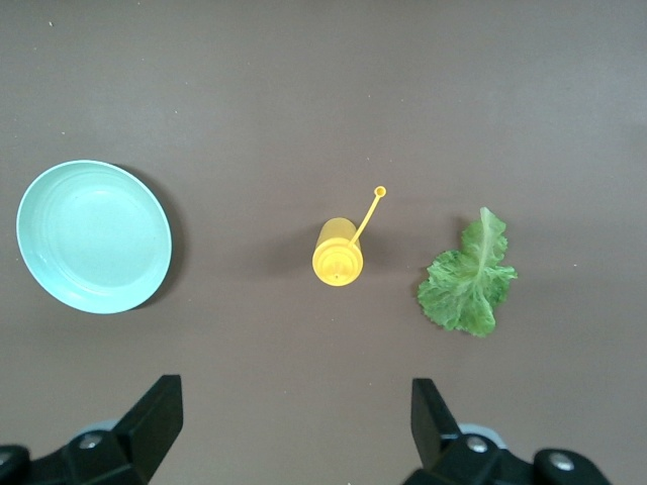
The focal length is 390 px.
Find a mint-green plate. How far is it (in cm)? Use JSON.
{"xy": [93, 229], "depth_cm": 51.0}
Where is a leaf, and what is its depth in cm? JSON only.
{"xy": [461, 293], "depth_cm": 50.0}
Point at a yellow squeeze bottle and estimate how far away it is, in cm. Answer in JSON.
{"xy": [338, 262], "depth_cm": 35.7}
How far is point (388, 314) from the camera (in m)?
0.528
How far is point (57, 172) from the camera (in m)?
0.480
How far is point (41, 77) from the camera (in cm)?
47.8
